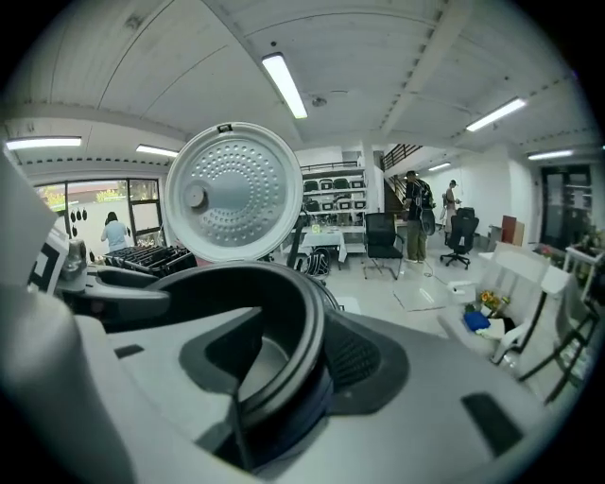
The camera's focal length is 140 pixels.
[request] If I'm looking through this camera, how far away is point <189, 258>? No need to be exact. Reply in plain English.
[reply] Looking through the camera, point <189, 258> is about 107 cm away.
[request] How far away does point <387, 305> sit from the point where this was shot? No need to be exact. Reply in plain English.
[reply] Looking through the camera, point <387, 305> is about 144 cm away.
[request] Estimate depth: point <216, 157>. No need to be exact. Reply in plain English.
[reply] Along the camera's viewing axis, point <216, 157> is 23 cm out.
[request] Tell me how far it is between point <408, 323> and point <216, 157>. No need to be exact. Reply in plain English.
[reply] The straight-line distance between point <408, 323> and point <216, 157> is 188 cm.
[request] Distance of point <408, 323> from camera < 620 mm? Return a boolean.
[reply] false
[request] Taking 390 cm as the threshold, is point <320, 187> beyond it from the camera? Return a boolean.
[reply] false
